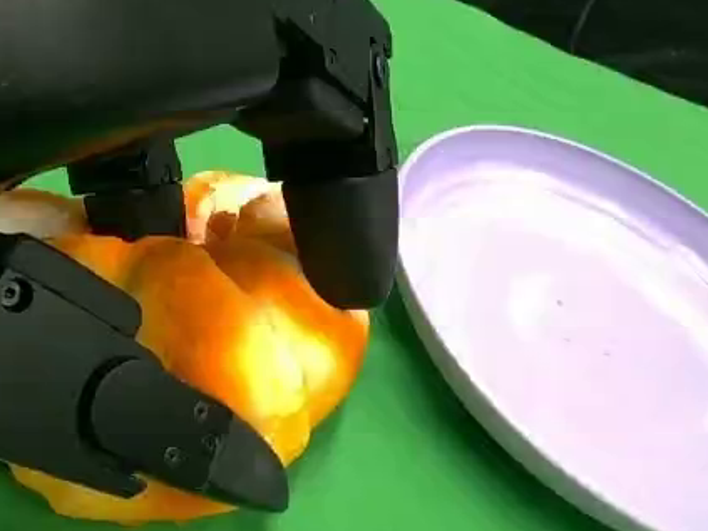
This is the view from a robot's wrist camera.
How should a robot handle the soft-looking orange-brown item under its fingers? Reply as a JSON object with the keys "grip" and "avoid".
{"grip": "gentle, with the fingers around its sides", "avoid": "squeezing hard enough to crush or tear it"}
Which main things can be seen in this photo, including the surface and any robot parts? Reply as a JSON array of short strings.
["black robot fingers", "orange-brown bread-like item", "pale plate", "green surface"]
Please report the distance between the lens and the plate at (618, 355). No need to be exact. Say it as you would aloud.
Two hundred fifty-five millimetres
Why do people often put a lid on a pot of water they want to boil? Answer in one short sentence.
The lid keeps heat in, so the water boils sooner.
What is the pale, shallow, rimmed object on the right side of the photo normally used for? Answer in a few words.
Holding or serving food
